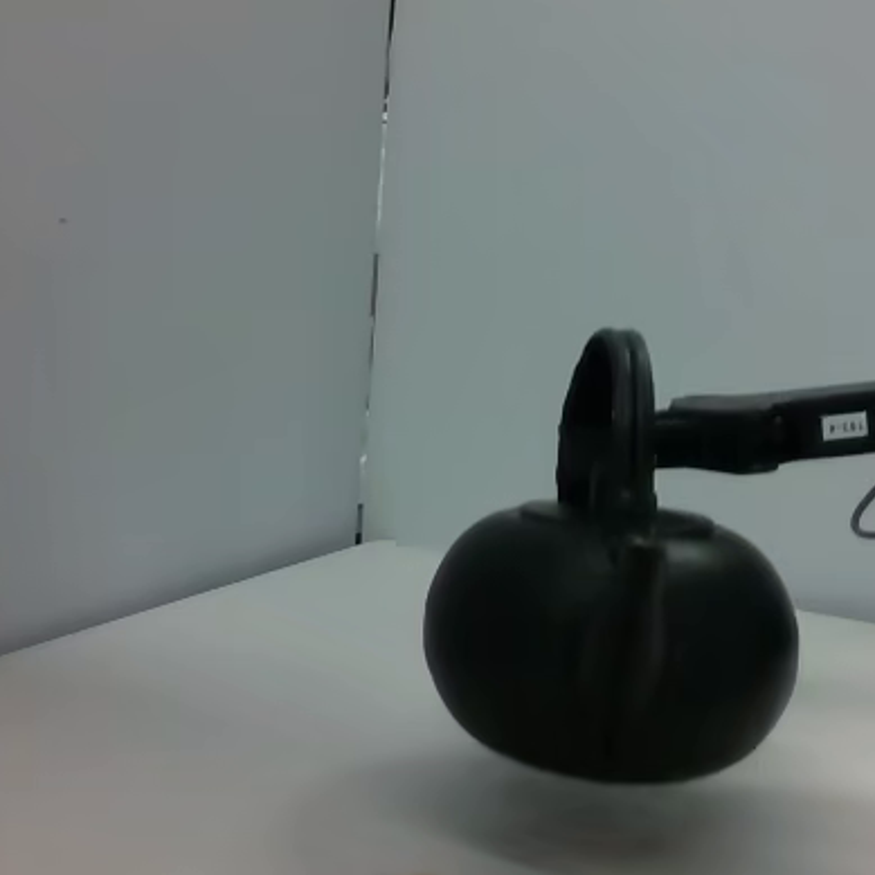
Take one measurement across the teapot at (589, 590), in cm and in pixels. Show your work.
Actual size ≈ 10.8 cm
Opposite edges: (434, 680), (709, 522)
Size in pixels = √((709 − 434)² + (680 − 522)²) = 317 px
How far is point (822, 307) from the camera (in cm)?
83.4
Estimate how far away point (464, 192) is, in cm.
92.7
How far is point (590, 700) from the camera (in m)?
0.425
